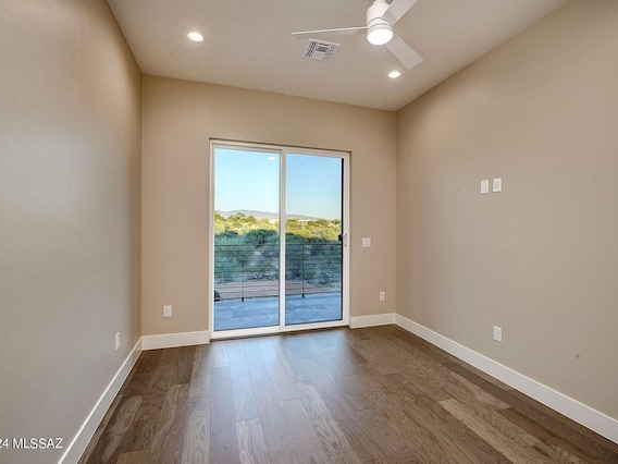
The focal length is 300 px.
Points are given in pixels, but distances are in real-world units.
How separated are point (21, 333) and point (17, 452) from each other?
44 centimetres

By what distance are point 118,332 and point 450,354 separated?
3008 millimetres

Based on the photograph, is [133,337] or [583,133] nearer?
[583,133]

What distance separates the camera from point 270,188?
3633 millimetres

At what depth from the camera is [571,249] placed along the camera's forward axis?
79.0 inches

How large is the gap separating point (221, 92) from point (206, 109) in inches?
10.3

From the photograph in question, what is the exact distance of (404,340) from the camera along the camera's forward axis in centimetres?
340

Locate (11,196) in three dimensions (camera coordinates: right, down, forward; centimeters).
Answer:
(-110, -13, 116)

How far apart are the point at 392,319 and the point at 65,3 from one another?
161 inches

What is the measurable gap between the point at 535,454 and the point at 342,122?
3481mm

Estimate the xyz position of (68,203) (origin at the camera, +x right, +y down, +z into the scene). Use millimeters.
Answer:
(-1222, -146, 1578)

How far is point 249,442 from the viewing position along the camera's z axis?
1790mm

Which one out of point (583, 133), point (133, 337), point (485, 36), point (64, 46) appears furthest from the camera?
point (133, 337)

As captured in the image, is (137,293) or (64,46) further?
(137,293)

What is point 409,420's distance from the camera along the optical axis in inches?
77.3

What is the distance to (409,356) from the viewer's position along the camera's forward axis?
9.72 ft

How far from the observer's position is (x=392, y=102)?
3.75 meters

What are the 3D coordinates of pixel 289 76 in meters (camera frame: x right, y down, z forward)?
(-0.19, -1.59, 3.12)

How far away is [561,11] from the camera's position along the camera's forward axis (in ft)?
6.73

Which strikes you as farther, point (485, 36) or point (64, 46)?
point (485, 36)

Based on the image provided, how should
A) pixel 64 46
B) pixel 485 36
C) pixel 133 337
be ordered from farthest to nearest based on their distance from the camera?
1. pixel 133 337
2. pixel 485 36
3. pixel 64 46

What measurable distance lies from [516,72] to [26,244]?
10.8ft

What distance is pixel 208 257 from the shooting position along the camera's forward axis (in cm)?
335
